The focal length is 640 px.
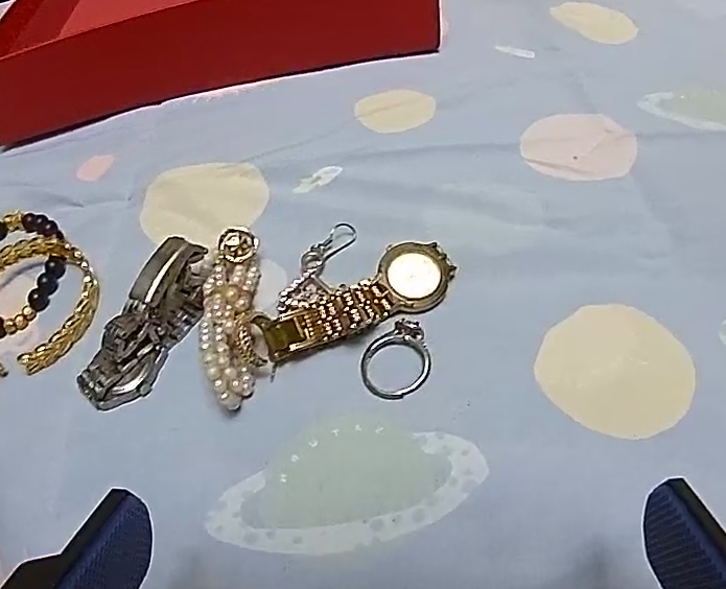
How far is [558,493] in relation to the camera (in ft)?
0.506

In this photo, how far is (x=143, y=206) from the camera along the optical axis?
24.9 centimetres

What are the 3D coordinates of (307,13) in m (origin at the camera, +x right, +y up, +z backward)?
(-0.026, 0.128, -0.273)

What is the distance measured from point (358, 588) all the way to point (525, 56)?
0.246m

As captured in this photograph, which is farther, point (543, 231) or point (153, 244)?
point (153, 244)

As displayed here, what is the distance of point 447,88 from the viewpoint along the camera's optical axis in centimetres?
27.6

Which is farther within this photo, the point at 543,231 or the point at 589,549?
the point at 543,231

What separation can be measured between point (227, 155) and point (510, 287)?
5.28 inches

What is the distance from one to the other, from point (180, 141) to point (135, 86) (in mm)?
46

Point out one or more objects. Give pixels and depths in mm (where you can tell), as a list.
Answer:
- pearl bracelet [225, 349]
- gold cuff bangle [78, 312]
- gold watch [381, 297]: 198 mm
- silver ring [397, 364]
- empty red box [225, 15]: 268 mm
- silver watch [141, 328]: 193 mm

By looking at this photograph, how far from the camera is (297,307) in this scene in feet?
0.660

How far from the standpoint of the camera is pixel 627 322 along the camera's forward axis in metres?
0.185

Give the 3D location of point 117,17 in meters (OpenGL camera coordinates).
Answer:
(-0.167, 0.186, -0.383)

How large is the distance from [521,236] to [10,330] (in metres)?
0.187

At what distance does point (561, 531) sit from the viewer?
5.81 inches

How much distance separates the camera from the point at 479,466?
0.533 ft

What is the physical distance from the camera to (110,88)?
28.6 cm

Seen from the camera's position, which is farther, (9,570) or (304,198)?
(304,198)
